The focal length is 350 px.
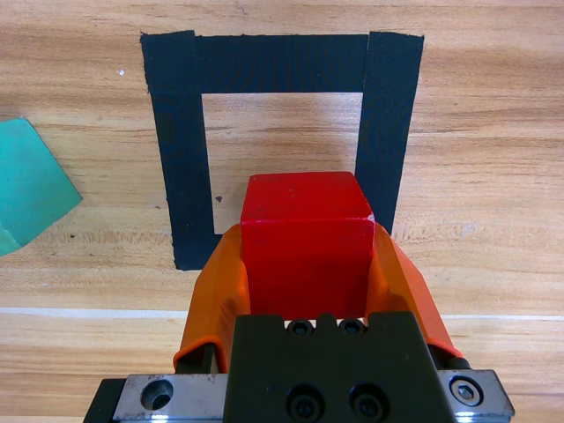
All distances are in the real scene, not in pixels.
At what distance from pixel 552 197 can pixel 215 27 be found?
0.514ft

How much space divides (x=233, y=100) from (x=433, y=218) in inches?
3.97

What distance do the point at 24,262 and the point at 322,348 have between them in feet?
0.561

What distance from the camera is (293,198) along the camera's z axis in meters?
0.119

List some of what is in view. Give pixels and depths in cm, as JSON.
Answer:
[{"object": "green cube", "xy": [26, 185], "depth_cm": 12.8}]

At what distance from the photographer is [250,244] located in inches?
4.30

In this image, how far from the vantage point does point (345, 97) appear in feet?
0.438

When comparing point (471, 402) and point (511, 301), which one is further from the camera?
point (511, 301)

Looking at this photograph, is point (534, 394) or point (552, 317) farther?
point (534, 394)

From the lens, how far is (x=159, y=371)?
0.204 m

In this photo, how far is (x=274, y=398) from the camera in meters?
0.058

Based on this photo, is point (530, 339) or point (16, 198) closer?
point (16, 198)

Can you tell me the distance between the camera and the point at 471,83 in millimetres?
130

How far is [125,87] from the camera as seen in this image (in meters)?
0.133

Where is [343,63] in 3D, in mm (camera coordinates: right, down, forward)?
(23, -56, 128)

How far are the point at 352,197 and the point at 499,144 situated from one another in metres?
0.073

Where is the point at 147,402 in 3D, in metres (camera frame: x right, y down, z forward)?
(-0.028, 0.040, 0.073)

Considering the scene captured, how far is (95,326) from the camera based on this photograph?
18.8cm
